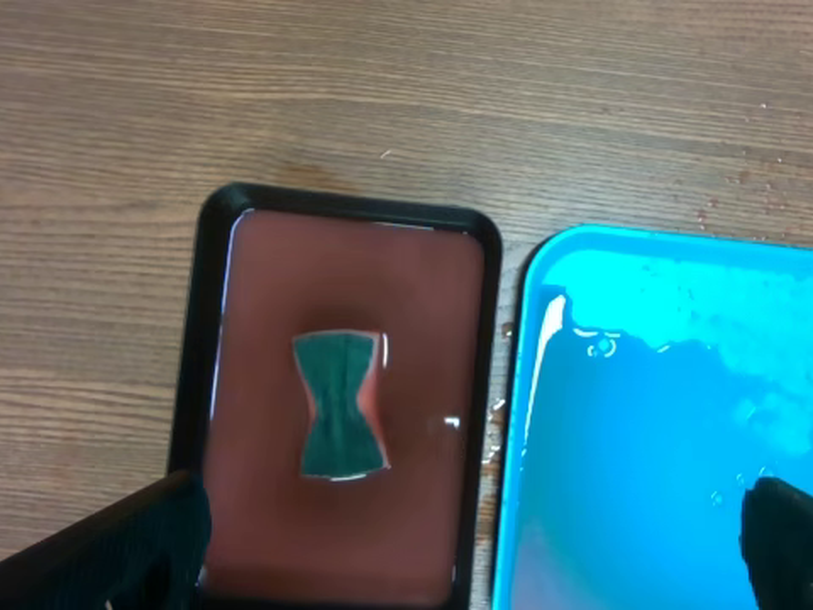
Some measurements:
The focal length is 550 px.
My fingers vs the turquoise tray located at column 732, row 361: how far apart, left to right (inches)? Leave out the unit. Positive means right.
7.2
Ignoring left-right and up-down, how far ahead of the fingers along the approach axis is the turquoise tray (inches)? Leave out the unit.
10.5
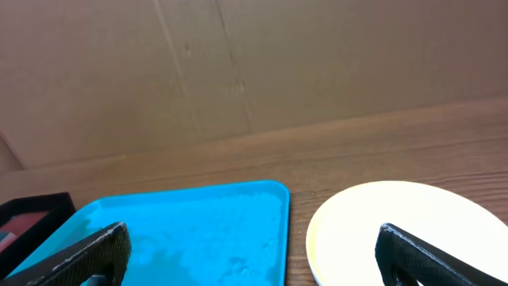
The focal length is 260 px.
My fingers vs the turquoise tray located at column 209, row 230: how far apart, left to right (inches)? Leave out the unit. Count right as positive.
-2.5
Ignoring left-right and up-down, how far ahead of the fingers along the approach axis is the white plate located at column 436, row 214 (inches)? Leave out the unit.
6.1
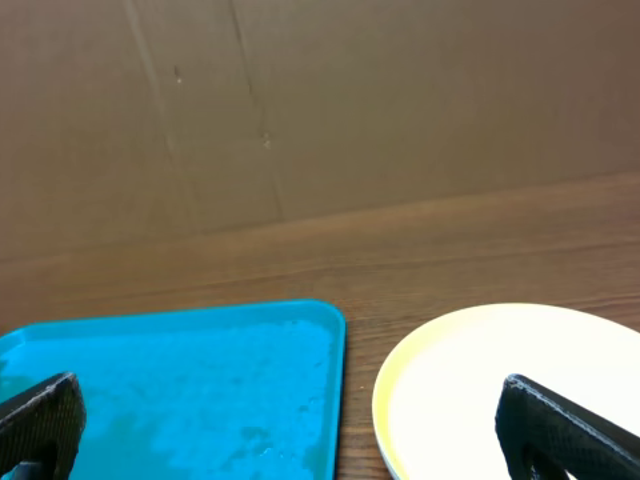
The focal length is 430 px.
My fingers vs the white plate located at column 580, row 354: how far apart, left to right (inches)? Leave out the unit. Count right as positive.
7.8
Ignoring left-right and up-down, how far ahead of the fingers along the approach axis is the turquoise tray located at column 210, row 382 (inches)? Leave out the unit.
8.4
